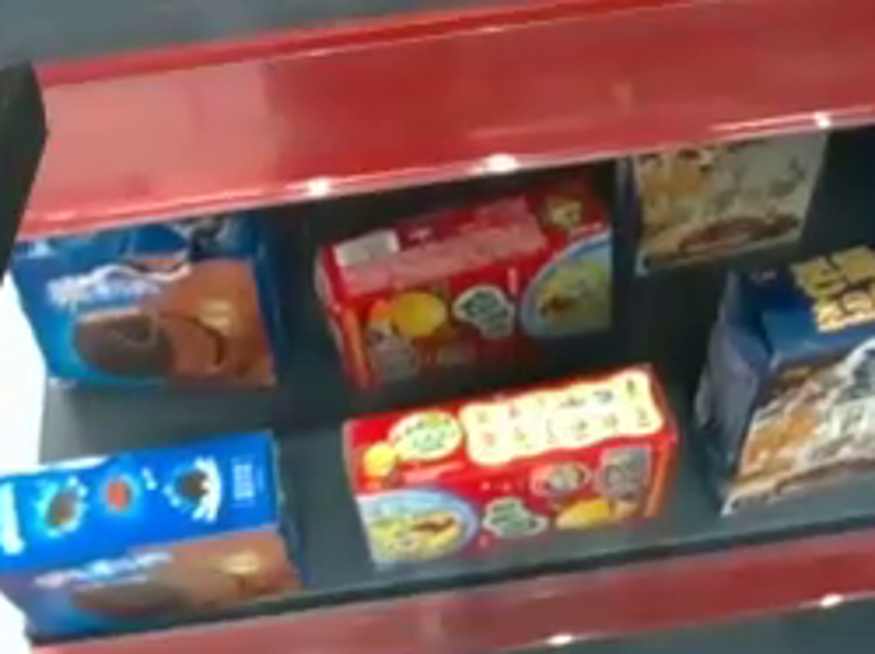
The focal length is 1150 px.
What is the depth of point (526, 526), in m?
0.555
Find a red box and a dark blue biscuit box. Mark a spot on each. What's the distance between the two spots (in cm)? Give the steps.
Red box: pixel (509, 466), depth: about 51.5 cm
Dark blue biscuit box: pixel (134, 536), depth: about 50.3 cm
Gap across the image: about 16.9 cm
Depth gap = 51.5 - 50.3 = 1.2 cm
Total distance = sqrt(gap across the image^2 + depth gap^2) = sqrt(16.9^2 + 1.2^2) = 16.9 cm
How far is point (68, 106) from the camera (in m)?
0.244
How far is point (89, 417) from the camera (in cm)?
63.1
